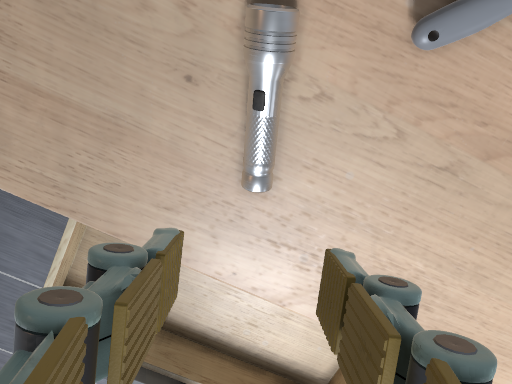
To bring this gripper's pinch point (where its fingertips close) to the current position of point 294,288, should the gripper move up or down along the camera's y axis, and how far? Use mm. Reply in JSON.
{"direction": "down", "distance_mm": 64}

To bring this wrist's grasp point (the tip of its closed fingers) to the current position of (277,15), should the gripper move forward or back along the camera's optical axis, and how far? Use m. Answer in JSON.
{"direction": "forward", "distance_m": 0.170}

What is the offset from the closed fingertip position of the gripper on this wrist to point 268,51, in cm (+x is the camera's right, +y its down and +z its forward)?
(1.2, -15.4, 18.2)

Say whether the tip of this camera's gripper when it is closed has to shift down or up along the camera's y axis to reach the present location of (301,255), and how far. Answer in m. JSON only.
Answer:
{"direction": "down", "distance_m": 0.026}

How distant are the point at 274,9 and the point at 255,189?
15.8cm

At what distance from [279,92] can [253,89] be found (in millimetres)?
23

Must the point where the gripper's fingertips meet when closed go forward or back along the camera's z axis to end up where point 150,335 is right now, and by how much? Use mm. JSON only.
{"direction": "back", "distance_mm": 34}

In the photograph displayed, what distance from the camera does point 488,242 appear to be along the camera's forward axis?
0.489 m

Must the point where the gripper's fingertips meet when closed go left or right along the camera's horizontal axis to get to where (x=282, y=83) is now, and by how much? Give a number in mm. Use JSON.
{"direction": "right", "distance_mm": 25}

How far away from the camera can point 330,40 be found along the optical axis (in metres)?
0.415

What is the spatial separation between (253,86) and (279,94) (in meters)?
0.024

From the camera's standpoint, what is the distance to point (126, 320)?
0.127 meters

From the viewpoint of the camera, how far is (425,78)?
0.427 meters

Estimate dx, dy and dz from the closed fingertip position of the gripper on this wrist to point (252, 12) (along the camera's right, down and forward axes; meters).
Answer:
(-0.001, -0.183, 0.176)

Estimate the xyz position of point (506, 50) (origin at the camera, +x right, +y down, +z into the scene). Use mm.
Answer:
(222, -125, 416)

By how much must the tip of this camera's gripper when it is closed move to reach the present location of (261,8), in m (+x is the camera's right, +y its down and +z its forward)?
(0.006, -0.184, 0.171)

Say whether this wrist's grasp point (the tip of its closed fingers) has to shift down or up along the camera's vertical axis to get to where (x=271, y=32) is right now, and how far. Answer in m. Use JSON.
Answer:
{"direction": "up", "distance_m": 0.167}

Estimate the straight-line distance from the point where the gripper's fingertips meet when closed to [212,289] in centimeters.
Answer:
51.0

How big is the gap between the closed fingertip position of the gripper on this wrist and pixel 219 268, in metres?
0.314

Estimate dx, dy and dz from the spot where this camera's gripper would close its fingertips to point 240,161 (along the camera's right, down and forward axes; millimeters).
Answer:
(-13, -71, 263)
